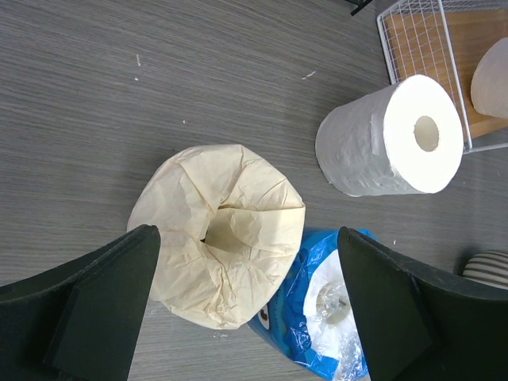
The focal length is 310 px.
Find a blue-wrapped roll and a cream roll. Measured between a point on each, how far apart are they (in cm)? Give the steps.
Blue-wrapped roll: pixel (333, 310), depth ~ 22.1 cm
Cream roll: pixel (218, 233), depth ~ 20.6 cm
Offset in the image plane ~ 9.8 cm
Depth offset = 22.1 - 20.6 = 1.5 cm
Distance = sqrt(offset in the image plane**2 + depth offset**2) = sqrt(9.8**2 + 1.5**2) = 9.9 cm
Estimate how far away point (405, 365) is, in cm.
9.1
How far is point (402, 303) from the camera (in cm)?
9.3
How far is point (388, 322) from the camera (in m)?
0.101
